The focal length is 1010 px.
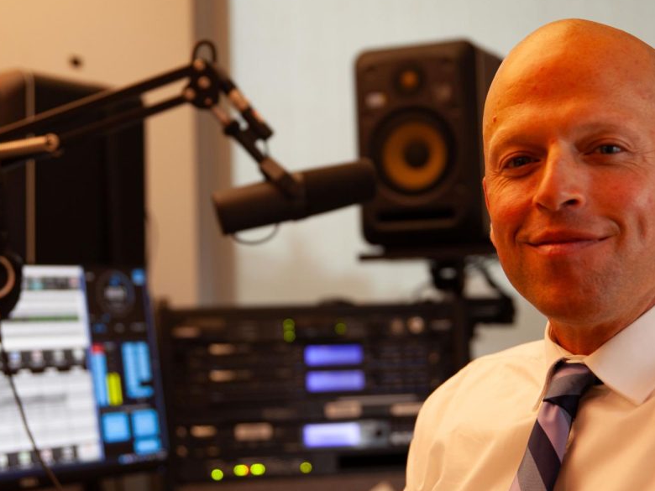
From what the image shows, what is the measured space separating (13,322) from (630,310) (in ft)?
3.93

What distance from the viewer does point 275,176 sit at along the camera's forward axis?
138cm

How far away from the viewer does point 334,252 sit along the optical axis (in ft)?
9.51

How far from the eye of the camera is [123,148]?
90.3 inches

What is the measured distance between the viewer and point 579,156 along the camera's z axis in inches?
39.4

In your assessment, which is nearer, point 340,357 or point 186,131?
point 340,357

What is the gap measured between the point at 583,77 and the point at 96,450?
126cm

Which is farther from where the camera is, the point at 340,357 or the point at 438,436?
the point at 340,357

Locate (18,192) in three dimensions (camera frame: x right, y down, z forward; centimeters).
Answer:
(-63, -11, 207)

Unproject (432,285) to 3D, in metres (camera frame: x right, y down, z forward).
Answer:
(0.23, 0.09, 2.22)

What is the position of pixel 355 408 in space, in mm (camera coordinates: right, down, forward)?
(55, 320, 1970)

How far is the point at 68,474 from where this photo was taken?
6.02 ft

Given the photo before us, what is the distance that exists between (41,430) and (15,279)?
64 cm

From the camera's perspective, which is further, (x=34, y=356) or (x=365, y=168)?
(x=34, y=356)

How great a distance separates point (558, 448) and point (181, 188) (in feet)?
6.33

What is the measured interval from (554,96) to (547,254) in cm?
16

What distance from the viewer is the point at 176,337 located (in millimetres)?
2010

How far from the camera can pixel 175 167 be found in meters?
2.79

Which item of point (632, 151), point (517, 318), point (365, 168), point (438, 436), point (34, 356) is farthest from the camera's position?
point (517, 318)

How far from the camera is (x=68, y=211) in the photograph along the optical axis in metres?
2.17

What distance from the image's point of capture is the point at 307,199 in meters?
1.41

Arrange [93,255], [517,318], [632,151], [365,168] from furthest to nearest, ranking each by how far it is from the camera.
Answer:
[517,318]
[93,255]
[365,168]
[632,151]

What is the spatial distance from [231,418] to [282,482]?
194 mm
